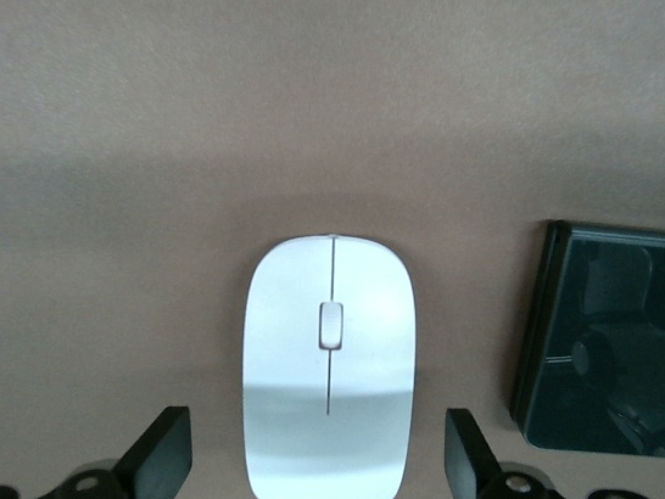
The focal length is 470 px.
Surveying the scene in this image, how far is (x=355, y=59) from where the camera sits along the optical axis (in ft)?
0.49

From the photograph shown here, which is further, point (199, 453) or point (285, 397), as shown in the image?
point (199, 453)

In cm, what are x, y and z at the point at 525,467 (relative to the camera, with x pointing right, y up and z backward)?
(7.2, -8.2, -17.2)

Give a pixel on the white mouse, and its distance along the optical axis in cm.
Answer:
[329, 371], 15.0 cm

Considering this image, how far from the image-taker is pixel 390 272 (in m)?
0.15

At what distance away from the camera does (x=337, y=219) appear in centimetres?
16.2

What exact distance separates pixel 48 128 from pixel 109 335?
74 mm

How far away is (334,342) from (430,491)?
9.1 cm

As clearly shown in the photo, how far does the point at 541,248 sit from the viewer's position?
16.2 cm

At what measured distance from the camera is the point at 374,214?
6.36 inches

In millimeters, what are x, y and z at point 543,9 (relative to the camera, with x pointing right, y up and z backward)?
(65, 74, -144)

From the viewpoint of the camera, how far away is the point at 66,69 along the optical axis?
151 millimetres

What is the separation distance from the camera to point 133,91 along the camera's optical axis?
0.15 m

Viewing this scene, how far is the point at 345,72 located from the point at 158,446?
124 millimetres

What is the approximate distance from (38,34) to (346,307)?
0.13 m

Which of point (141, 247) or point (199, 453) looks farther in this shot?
point (199, 453)

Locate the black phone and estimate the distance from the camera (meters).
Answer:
(622, 342), 0.156 meters

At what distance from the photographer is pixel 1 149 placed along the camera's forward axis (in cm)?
15.8
